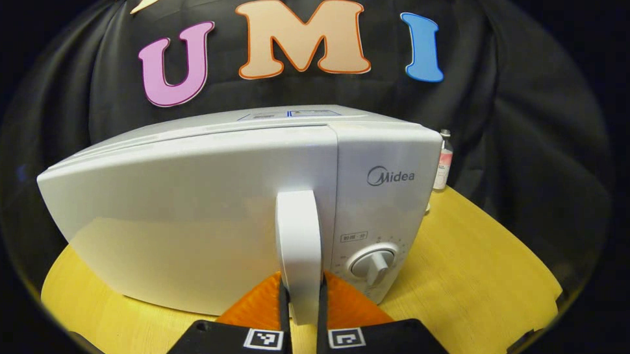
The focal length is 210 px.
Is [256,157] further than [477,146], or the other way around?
[477,146]

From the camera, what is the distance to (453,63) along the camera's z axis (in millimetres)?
452

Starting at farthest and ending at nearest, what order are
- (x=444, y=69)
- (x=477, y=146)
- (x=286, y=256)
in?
1. (x=477, y=146)
2. (x=444, y=69)
3. (x=286, y=256)

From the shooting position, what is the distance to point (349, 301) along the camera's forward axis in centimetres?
9.2

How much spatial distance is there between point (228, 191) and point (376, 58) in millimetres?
560

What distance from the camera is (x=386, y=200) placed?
4.71 inches

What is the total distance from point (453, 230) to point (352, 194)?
0.37m

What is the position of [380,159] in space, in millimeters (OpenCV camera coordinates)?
(35, -11, 107)

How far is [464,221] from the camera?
37.2 centimetres

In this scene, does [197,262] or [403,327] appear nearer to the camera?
[403,327]

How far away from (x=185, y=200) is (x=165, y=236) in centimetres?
4.5

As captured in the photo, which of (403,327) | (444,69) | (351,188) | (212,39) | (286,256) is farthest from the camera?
(444,69)

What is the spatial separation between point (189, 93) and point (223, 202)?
1.818ft

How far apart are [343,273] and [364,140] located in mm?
116

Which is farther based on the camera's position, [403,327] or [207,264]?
[207,264]

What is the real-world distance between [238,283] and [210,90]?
544 millimetres

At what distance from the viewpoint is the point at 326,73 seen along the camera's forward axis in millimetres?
482

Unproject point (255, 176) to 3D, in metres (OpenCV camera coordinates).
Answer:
(-0.030, 0.000, 0.101)

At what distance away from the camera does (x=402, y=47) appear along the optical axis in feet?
1.44

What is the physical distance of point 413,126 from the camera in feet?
0.39

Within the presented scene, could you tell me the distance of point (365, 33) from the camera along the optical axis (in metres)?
0.42

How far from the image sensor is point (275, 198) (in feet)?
0.36

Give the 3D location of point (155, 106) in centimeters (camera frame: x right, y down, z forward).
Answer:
(-48.7, -26.0, 46.7)
